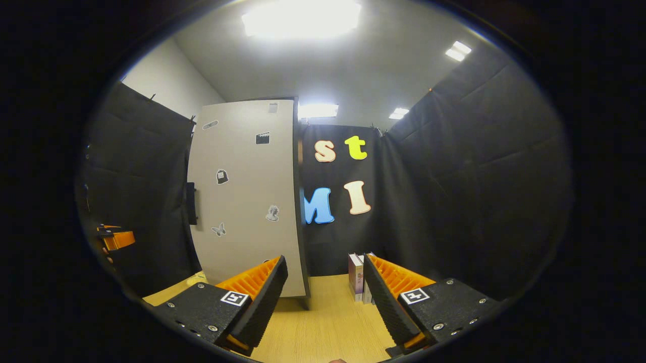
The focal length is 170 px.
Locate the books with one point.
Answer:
(356,278)

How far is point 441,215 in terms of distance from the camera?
0.695 meters

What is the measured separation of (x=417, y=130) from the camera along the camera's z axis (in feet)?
2.861

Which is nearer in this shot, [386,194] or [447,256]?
[447,256]

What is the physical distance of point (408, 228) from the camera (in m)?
0.899

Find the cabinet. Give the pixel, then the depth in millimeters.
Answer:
(247, 196), 314 millimeters

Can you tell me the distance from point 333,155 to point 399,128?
575 mm

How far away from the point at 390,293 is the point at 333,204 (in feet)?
3.275

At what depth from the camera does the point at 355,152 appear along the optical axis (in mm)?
1157

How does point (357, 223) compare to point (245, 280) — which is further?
point (357, 223)

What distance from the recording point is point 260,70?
1.664 metres

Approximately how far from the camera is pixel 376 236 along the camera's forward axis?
3.480ft

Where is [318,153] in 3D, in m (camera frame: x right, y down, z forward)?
(-0.040, -0.255, 1.113)

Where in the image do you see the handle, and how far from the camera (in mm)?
(191, 203), 289 mm

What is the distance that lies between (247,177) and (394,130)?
1194 mm

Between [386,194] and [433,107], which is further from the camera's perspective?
[386,194]

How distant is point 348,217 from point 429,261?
0.635 metres

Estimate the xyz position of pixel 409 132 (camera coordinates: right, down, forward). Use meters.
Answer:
(0.603, -0.419, 0.959)

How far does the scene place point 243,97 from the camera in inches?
89.43

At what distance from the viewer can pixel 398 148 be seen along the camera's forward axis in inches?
42.41
